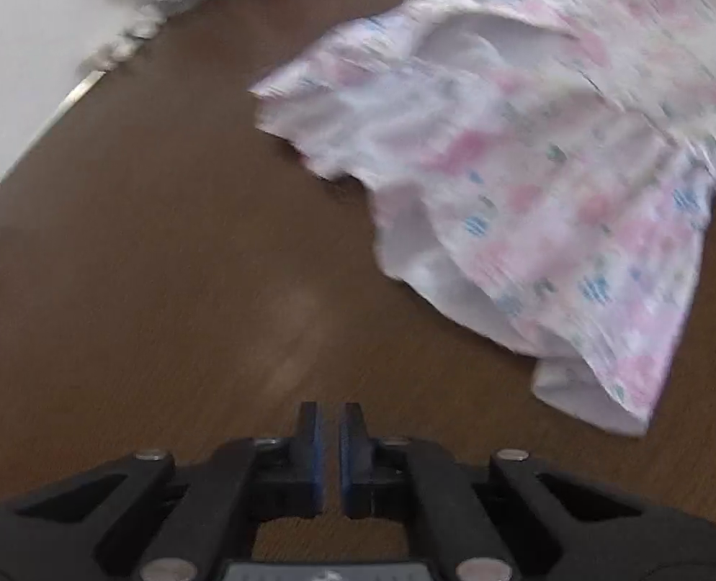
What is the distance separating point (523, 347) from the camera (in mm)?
194

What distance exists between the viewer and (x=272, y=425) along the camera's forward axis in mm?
228

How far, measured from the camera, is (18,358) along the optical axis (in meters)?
0.343

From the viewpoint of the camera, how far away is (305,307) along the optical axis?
10.00 inches

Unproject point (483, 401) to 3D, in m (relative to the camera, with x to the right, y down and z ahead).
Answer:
(0.048, 0.042, 0.196)

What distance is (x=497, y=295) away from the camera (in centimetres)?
20.2

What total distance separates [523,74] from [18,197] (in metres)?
0.529

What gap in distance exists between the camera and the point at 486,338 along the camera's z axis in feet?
0.683

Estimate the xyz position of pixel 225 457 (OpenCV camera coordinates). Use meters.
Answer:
(-0.025, 0.032, 0.097)

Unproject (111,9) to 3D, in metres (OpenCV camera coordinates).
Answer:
(-0.319, -0.371, 0.577)

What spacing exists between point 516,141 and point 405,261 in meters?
0.081

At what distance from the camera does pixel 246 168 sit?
0.333m

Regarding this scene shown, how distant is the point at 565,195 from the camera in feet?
0.700

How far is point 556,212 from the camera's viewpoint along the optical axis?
21.0 centimetres

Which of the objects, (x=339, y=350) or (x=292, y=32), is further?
(x=292, y=32)

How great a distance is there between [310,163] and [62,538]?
257mm

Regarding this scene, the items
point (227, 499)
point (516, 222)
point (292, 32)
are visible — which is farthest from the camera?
point (292, 32)

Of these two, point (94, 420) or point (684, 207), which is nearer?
point (684, 207)

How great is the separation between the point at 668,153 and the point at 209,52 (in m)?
0.416

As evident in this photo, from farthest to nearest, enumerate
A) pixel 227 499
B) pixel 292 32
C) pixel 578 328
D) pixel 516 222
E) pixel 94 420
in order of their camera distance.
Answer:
pixel 292 32 > pixel 94 420 > pixel 516 222 > pixel 578 328 > pixel 227 499

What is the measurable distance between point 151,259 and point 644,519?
0.319 metres

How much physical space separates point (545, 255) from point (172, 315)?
20.2cm

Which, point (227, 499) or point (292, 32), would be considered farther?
point (292, 32)
